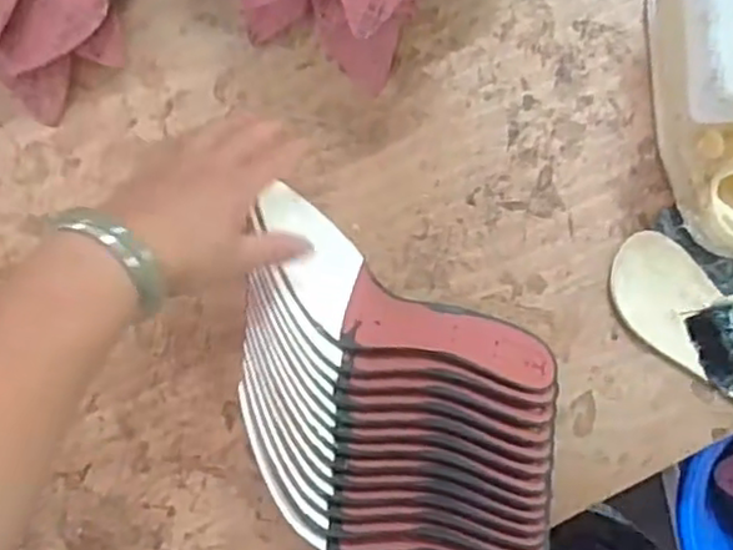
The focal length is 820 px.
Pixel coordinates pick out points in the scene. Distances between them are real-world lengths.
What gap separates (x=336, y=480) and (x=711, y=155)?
1.129 feet

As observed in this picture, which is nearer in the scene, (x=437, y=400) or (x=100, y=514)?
(x=437, y=400)

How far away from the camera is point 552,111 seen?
62.1cm

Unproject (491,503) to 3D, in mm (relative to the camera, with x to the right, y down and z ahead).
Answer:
(90, 163, 570)

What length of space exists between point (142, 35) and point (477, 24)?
261 mm

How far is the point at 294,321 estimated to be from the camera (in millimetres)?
555

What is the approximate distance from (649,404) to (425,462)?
0.180 m

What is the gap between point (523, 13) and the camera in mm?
626

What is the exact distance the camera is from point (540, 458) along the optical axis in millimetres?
578

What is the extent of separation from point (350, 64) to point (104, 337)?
0.311 metres

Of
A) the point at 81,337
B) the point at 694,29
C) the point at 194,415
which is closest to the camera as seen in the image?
the point at 81,337

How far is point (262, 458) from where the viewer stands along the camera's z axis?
0.549 m

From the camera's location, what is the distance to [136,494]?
634 millimetres

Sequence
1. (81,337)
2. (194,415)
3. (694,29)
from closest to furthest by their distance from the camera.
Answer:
(81,337), (694,29), (194,415)

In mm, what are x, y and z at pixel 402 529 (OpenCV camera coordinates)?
(27, 177, 559)

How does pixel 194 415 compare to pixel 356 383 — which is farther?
pixel 194 415

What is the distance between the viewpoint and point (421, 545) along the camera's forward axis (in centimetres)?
56.3

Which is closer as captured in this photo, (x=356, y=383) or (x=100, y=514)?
(x=356, y=383)

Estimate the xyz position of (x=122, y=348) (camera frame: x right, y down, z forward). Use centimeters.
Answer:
(-18.6, 5.9, 65.0)

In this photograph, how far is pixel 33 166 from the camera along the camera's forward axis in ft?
2.153

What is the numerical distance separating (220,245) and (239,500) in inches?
9.43

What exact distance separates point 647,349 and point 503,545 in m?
0.180

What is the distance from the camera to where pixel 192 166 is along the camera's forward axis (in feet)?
1.688
